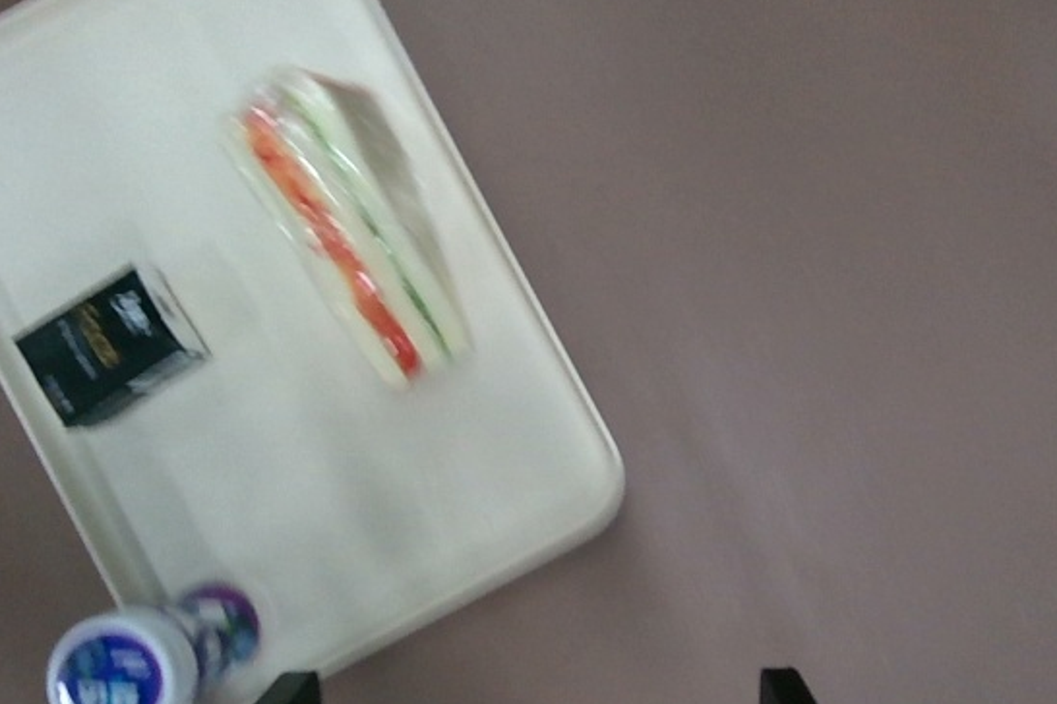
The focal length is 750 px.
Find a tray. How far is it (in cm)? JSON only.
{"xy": [355, 488], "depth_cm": 38.9}
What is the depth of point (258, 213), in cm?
39.1
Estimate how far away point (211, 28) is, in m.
0.392
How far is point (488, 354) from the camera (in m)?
0.388
